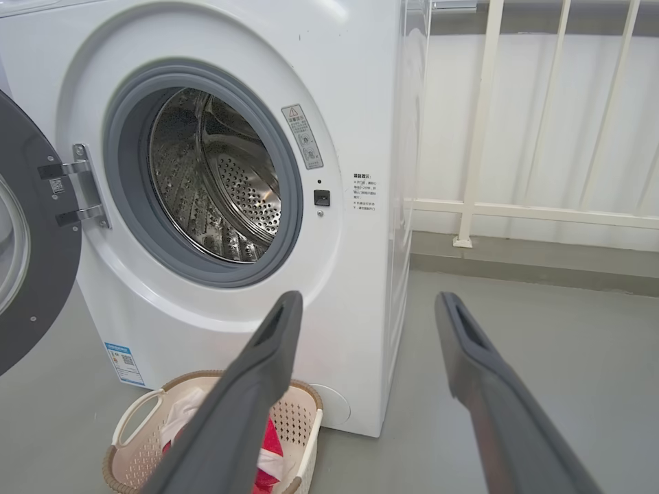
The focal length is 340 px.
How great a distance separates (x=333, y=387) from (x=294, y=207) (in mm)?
326

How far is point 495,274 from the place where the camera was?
1.230m

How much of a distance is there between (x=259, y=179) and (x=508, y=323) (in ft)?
2.744

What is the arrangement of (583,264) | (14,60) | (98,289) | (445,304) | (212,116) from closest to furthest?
(445,304)
(14,60)
(98,289)
(212,116)
(583,264)

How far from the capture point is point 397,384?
2.500 feet

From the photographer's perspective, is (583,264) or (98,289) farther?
(583,264)

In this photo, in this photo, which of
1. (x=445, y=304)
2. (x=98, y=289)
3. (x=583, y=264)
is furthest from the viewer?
(x=583, y=264)

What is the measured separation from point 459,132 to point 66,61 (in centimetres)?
120.0

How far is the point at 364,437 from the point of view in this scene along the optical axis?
0.636 meters

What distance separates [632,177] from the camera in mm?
1151

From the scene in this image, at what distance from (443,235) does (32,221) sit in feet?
4.348

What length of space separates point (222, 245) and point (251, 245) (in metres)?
0.080

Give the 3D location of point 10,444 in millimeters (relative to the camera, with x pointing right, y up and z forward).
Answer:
(-641, -396, 662)

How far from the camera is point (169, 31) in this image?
1.527ft

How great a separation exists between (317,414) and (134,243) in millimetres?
436

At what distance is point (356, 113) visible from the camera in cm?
41.1

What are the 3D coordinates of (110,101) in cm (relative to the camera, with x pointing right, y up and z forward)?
(-32.3, 21.5, 53.4)

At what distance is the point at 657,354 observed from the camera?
79.7 cm

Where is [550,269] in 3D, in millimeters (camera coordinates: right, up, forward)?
(802, -82, 1159)

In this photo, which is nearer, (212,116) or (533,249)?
(212,116)

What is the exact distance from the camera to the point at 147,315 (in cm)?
65.7

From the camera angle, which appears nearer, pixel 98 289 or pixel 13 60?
pixel 13 60

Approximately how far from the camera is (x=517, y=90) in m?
1.213
